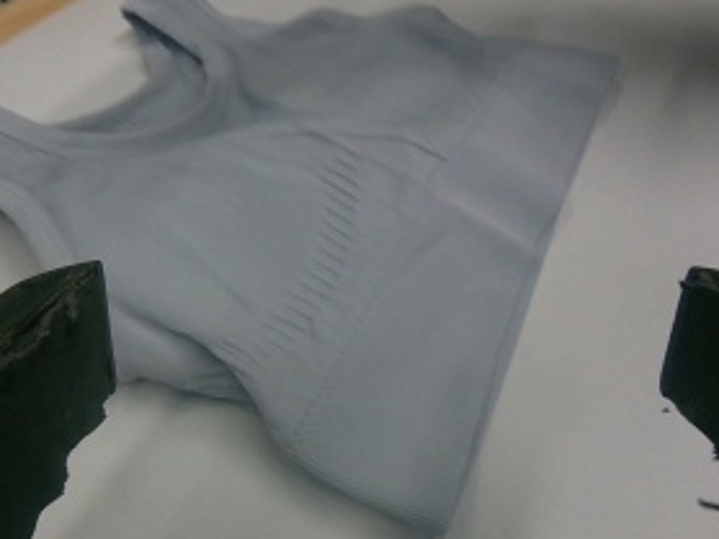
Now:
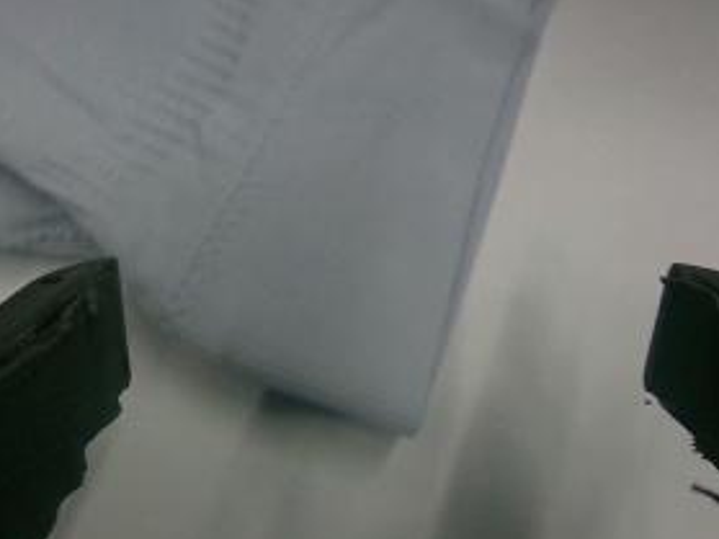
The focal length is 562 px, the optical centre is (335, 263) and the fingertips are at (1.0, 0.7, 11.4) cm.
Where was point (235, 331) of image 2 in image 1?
[332, 457]
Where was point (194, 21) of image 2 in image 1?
[312, 250]
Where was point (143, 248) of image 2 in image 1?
[277, 400]
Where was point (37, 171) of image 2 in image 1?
[218, 347]
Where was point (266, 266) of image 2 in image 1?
[352, 416]
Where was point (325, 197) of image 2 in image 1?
[392, 371]
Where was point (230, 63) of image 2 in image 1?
[334, 279]
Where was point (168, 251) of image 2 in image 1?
[292, 402]
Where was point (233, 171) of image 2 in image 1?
[333, 351]
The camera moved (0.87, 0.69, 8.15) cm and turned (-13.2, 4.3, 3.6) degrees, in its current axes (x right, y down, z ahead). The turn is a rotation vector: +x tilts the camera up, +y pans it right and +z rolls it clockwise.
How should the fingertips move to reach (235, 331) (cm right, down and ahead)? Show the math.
Same point in image 1: (332, 457)
Lens distortion: small
Corrected for the turn = (332, 457) rotated by (13.2, -4.3, -3.6) degrees = (298, 322)
Disparity in x = 298 - 235 = 63 px
Pixels from centre = 298 - 335 = -37 px
Depth = (focal length · move right - pixels from centre · move ahead) / disparity = (562 · 0.87 - (-37) · 8.15) / 63 = (488.94 - (-301.55)) / 63 = 790.49 / 63 = 12.5 cm
Right of the camera = (x - centre x) · depth / focal length = (235 - 335) · 12.5 / 562 = -2.2 cm
Down from the camera = (y - centre y) · depth / focal length = (331 - 263) · 12.5 / 562 = 1.5 cm
Offset = (right, down, depth) - fingertips = (-2.2, 1.5, 12.5) - (1.0, 0.7, 11.4) = (-3.2, 0.8, 1.1) cm
Between the fingers? maybe
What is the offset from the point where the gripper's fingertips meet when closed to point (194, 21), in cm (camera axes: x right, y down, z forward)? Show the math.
Same point in image 1: (312, 250)
Lens distortion: small
Corrected for the turn = (312, 250) rotated by (13.2, -4.3, -3.6) degrees = (263, 120)
Disparity in y = 120 - 21 = 99 px
Pixels from centre = 120 - 263 = -143 px
Depth = (focal length · move down - pixels from centre · move ahead) / disparity = (562 · 0.69 - (-143) · 8.15) / 99 = (387.78 - (-1165.45)) / 99 = 1553.23 / 99 = 15.7 cm
Right of the camera = (x - centre x) · depth / focal length = (194 - 335) · 15.7 / 562 = -3.9 cm
Down from the camera = (y - centre y) · depth / focal length = (21 - 263) · 15.7 / 562 = -6.8 cm
Offset = (right, down, depth) - fingertips = (-3.9, -6.8, 15.7) - (1.0, 0.7, 11.4) = (-4.9, -7.5, 4.3) cm
Between the fingers? no
